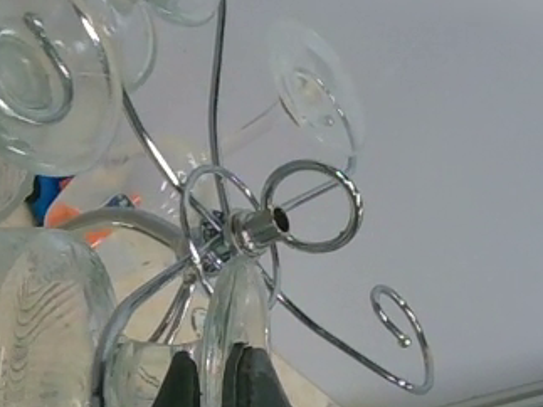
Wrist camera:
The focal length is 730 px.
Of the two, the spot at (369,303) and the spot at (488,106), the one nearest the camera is the spot at (488,106).
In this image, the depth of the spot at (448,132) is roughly 25.8 inches.
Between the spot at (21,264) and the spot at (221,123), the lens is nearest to the spot at (21,264).
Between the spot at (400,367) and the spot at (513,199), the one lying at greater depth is the spot at (400,367).
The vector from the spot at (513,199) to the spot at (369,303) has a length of 8.2 inches.
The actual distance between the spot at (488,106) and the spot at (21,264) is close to 21.6 inches.
